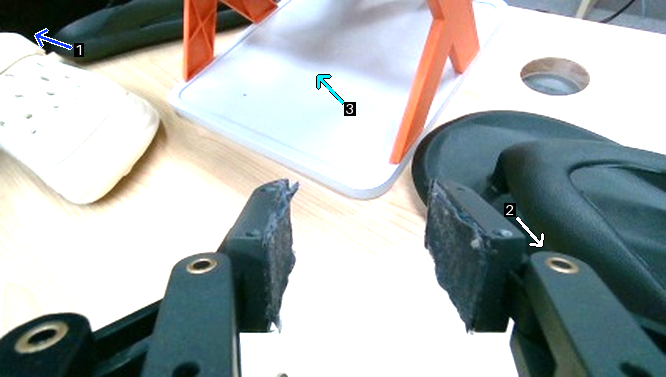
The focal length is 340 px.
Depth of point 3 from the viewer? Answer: 31.1 cm
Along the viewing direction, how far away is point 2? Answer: 17.5 cm
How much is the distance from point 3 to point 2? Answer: 22.4 cm
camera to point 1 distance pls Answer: 44.9 cm
